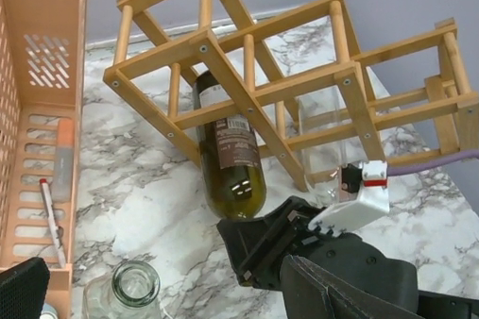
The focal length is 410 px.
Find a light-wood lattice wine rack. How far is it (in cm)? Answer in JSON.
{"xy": [451, 107], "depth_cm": 44.9}
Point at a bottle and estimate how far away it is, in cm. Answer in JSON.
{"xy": [228, 140], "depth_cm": 48.9}
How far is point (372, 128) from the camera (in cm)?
47.7
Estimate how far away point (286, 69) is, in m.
0.727
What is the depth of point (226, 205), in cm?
48.2
